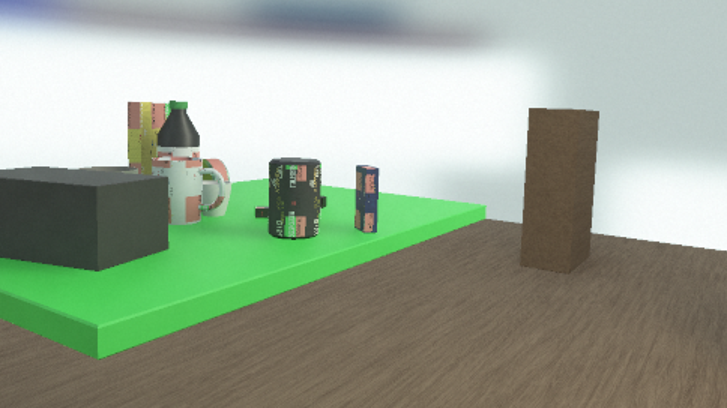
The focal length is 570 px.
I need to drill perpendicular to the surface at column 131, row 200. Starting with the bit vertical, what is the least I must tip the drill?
about 90°
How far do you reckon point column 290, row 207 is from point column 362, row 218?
about 12.0 centimetres
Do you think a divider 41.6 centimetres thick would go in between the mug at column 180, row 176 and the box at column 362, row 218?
nope
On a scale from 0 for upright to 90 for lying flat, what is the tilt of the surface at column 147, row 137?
about 0°
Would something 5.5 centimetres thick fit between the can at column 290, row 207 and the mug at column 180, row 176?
yep
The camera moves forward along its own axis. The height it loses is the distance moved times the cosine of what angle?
about 81°
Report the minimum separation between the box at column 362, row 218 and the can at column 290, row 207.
about 6.4 centimetres
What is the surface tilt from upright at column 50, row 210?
about 0°
